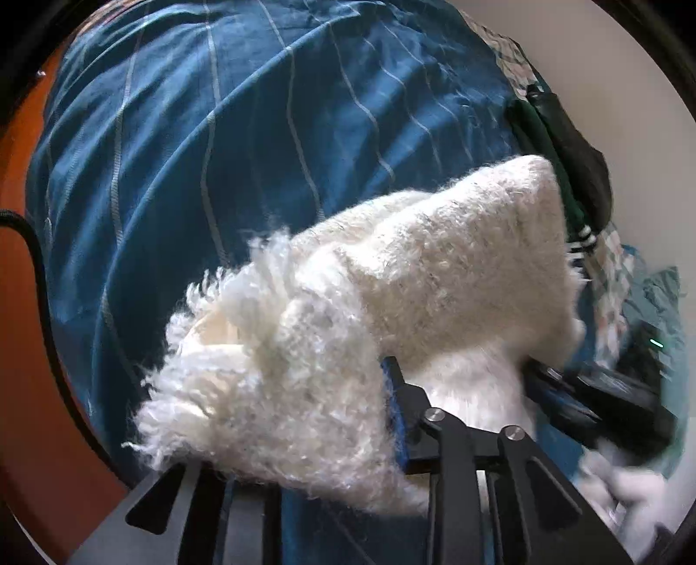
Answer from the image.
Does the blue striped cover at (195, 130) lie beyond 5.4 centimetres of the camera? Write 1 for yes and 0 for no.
1
